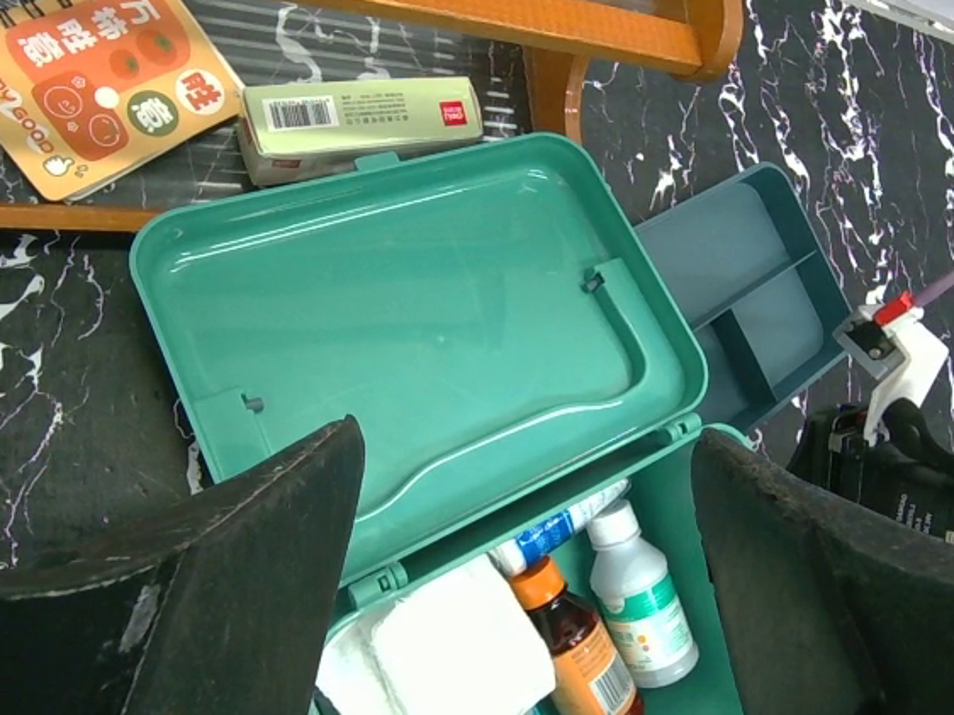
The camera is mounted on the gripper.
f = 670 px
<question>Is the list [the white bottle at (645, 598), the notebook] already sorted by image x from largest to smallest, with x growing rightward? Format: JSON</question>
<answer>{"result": "yes"}</answer>
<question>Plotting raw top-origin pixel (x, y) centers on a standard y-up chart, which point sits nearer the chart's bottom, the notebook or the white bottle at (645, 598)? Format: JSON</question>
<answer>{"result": "the notebook"}</answer>
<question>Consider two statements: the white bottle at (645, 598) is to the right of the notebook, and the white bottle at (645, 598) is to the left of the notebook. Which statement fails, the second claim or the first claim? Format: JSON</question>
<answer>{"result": "the second claim"}</answer>
